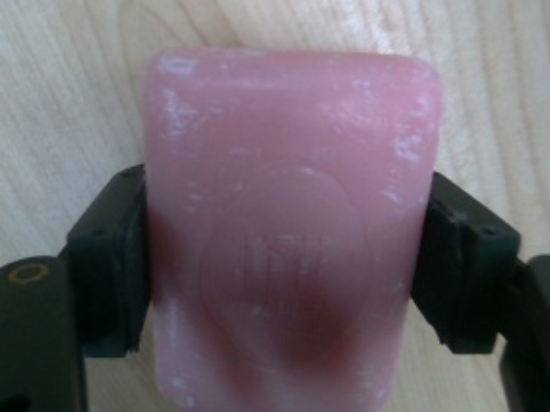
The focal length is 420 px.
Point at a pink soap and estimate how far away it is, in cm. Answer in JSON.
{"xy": [293, 134], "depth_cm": 6.6}
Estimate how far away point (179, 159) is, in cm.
6.9
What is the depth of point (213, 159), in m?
0.068
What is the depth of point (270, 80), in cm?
6.5
